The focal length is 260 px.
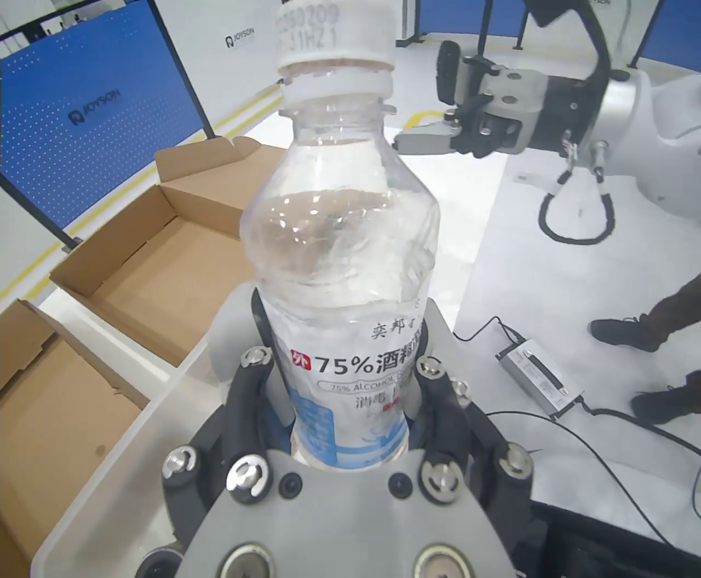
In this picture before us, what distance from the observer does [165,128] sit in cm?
203.6

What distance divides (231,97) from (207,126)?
0.383 metres

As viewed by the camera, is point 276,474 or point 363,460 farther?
point 363,460

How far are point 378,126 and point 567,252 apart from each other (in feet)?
5.278

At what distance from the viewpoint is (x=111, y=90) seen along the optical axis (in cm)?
162.6

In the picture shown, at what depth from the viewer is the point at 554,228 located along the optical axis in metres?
1.338

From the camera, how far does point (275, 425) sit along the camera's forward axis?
0.086 meters

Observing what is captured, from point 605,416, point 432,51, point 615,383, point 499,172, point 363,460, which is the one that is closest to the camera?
point 363,460

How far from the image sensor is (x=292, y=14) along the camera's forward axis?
0.197 feet

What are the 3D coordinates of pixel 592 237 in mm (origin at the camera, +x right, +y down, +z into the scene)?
(1272, -328, 1282)

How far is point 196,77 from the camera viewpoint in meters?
2.050

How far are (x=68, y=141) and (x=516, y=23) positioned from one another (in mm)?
4766

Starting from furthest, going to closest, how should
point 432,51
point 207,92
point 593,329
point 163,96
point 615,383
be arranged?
point 432,51 > point 207,92 > point 163,96 > point 593,329 > point 615,383

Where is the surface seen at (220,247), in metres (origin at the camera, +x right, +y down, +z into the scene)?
(-0.208, -0.088, 0.429)

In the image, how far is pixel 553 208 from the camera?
1.427m

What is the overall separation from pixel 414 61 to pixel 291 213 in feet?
13.588

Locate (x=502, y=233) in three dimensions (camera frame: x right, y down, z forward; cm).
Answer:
(81.9, -35.1, 135.1)

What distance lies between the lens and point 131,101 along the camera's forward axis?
1.754 m

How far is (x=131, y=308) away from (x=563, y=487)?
2.942 feet

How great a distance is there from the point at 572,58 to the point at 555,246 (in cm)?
332.5

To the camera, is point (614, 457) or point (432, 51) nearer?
point (614, 457)

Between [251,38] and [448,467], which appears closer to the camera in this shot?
[448,467]

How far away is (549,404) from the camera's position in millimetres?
846
